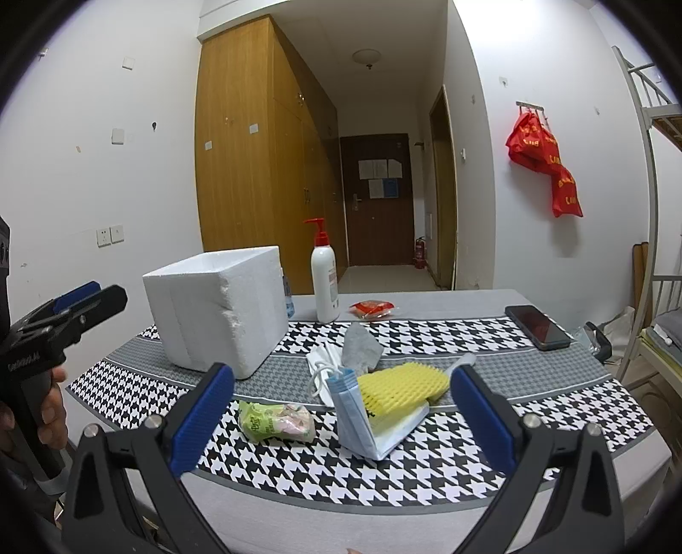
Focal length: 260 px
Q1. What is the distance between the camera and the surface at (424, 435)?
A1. 0.228 m.

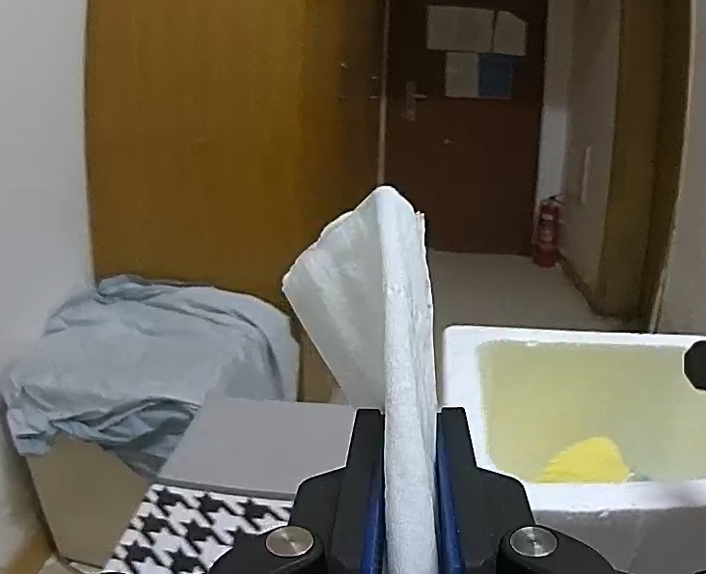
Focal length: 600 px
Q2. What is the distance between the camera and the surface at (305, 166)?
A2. 1.466 m.

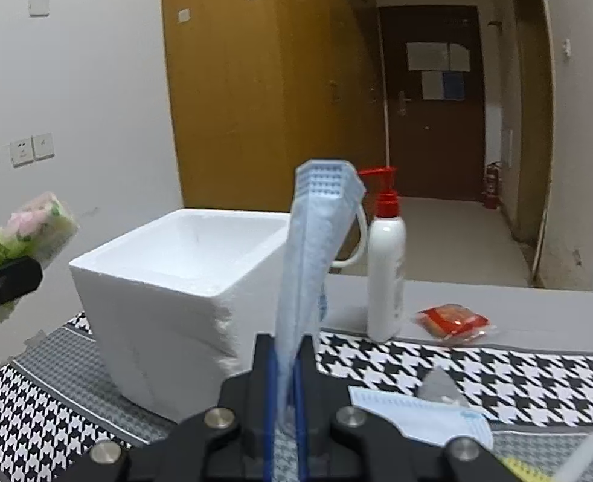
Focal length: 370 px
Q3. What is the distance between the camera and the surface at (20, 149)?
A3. 0.932 m.

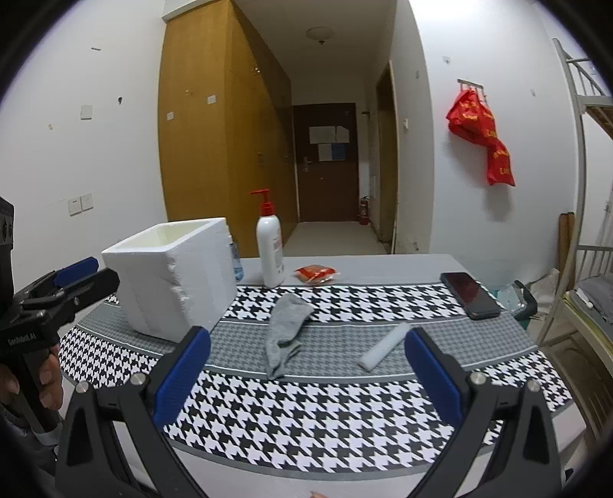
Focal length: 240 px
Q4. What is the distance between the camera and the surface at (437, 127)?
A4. 1.029 m.

